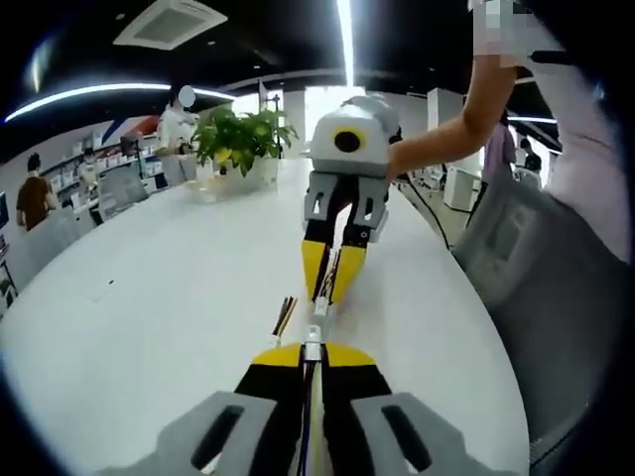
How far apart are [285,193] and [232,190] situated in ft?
0.605

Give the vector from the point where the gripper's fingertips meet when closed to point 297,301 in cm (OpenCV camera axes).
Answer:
(-1.8, 1.3, 11.0)

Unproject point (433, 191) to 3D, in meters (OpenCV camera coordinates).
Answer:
(2.707, -1.263, 4.153)

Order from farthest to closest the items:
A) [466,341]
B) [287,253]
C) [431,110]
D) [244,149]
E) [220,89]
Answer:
[220,89] → [431,110] → [244,149] → [287,253] → [466,341]

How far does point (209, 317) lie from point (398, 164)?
1.039ft

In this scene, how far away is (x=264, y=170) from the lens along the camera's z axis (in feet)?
2.198

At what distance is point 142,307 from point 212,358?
0.478 ft

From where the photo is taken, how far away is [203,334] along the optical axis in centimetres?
18.3

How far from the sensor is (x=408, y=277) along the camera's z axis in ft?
0.889

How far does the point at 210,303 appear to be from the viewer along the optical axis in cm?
22.5

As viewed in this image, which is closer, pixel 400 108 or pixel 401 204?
pixel 401 204

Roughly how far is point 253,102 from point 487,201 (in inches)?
257.94

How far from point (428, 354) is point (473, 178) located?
4.025 metres

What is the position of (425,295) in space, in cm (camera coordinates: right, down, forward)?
(14.0, 6.1, 23.5)

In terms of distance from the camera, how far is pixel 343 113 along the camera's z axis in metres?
0.159

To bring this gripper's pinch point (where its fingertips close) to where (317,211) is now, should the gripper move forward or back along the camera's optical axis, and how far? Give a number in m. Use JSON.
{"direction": "forward", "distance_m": 0.070}

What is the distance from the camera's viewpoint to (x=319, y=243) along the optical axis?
6.97 inches

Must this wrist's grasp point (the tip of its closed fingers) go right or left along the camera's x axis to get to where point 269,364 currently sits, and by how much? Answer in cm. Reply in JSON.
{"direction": "left", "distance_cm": 1.8}

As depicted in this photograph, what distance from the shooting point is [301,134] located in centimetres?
527.9

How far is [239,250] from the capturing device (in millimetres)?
339

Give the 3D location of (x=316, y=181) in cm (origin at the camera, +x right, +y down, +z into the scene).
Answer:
(0.1, -6.6, 20.6)

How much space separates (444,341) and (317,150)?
0.231m

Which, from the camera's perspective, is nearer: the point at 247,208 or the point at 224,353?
the point at 224,353

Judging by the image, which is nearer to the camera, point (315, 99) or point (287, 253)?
point (287, 253)

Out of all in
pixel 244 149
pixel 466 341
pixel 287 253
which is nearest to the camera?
pixel 466 341

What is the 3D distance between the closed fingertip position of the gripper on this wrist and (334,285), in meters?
0.047

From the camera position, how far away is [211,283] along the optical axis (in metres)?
0.260
